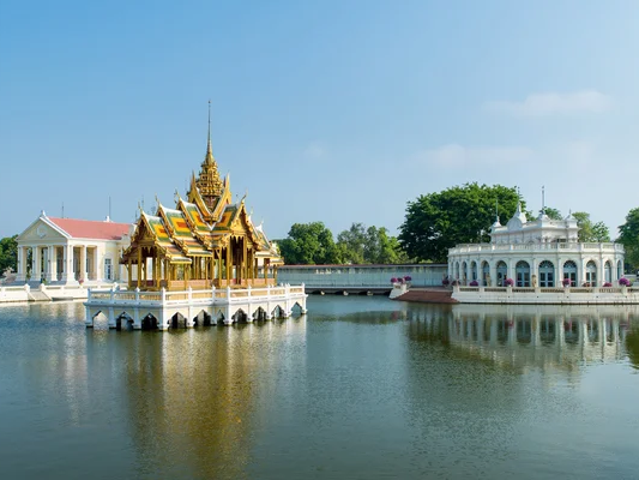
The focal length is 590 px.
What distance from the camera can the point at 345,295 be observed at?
61.0 meters

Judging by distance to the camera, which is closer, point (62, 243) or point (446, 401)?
point (446, 401)

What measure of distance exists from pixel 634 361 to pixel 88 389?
1760cm

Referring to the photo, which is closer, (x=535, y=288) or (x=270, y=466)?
(x=270, y=466)

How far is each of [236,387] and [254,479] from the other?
634 cm

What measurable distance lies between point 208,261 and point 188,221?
8.59ft

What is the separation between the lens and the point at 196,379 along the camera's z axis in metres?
17.1

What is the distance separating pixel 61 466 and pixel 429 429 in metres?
7.22

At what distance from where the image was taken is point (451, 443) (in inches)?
458

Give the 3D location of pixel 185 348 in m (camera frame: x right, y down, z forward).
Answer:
(-5.12, 4.14, 22.55)

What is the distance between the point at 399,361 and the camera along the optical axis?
2016 centimetres

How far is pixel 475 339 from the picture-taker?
84.8 ft

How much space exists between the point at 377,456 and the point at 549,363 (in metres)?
11.1

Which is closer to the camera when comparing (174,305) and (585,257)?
(174,305)

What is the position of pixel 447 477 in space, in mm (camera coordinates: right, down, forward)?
(2203, 4066, 10056)

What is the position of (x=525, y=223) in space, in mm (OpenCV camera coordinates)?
(19396, -1517, 54940)

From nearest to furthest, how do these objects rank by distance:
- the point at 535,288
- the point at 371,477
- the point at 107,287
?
the point at 371,477
the point at 535,288
the point at 107,287

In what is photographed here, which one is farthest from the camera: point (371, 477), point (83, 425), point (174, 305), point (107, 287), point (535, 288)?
point (107, 287)

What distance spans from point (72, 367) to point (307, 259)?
59.1 meters

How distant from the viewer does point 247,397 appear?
15.1 metres

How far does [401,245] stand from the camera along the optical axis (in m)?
68.8

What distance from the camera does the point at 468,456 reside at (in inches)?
431

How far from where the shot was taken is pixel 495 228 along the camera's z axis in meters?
59.2
